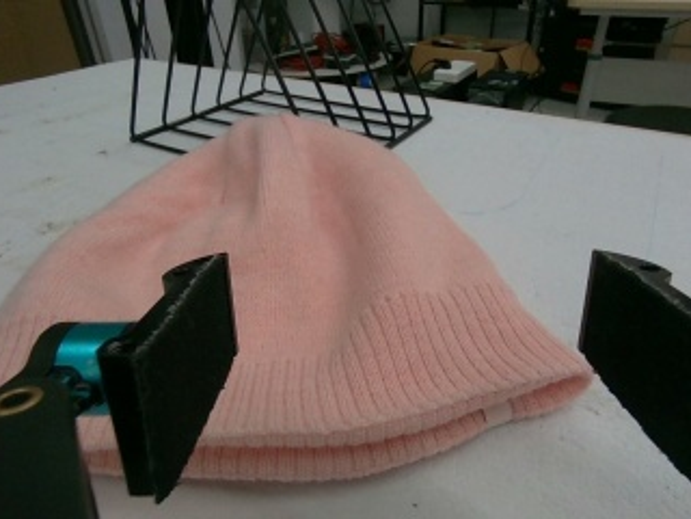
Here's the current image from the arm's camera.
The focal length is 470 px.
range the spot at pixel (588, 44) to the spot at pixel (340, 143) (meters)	2.788
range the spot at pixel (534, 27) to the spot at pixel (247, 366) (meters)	3.105
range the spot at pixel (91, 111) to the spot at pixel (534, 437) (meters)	0.477
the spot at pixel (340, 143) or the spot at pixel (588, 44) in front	spot at pixel (340, 143)
